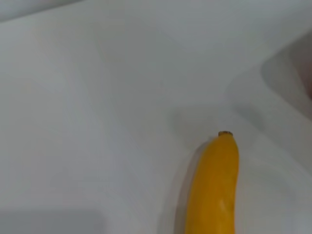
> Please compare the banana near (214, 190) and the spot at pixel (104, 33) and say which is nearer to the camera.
banana near (214, 190)
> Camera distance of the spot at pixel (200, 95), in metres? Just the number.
0.363
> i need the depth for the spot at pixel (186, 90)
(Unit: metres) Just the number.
0.366
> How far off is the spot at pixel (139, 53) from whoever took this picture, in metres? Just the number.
0.391
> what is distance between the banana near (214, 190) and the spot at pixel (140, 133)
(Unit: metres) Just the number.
0.107
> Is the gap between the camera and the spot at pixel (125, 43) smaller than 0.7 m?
yes
